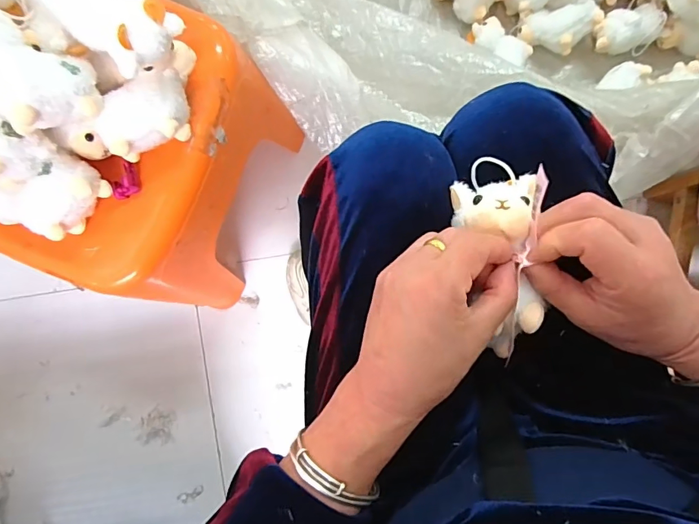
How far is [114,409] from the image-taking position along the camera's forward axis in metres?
0.770

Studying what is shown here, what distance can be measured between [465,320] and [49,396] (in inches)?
32.61

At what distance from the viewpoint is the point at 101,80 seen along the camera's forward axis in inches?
16.60

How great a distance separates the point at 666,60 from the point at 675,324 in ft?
2.382

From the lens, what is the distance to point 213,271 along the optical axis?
605mm

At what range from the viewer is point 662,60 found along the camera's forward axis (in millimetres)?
787

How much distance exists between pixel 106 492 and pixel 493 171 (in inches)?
33.70

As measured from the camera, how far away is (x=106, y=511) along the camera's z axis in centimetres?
77.9

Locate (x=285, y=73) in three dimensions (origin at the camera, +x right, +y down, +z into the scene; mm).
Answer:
(-81, -235, 558)

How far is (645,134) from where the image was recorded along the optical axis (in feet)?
1.950

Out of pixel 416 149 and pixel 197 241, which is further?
pixel 197 241

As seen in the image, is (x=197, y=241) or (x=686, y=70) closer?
(x=197, y=241)

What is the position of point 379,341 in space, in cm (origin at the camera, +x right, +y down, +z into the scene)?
(1.9, 5.1, 27.9)

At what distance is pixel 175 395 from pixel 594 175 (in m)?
0.737

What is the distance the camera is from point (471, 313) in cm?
27.3

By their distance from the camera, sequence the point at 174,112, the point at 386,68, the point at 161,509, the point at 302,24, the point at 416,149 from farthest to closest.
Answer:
the point at 161,509 > the point at 386,68 > the point at 302,24 > the point at 174,112 > the point at 416,149

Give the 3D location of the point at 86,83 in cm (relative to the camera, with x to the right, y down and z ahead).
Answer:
(-23.5, -15.8, 39.2)

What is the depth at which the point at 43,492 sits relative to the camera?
768 mm

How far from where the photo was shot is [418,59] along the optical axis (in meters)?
0.636

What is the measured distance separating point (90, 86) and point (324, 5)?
40.2 cm

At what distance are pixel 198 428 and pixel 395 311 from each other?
658 millimetres

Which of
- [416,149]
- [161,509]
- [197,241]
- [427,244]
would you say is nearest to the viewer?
[427,244]
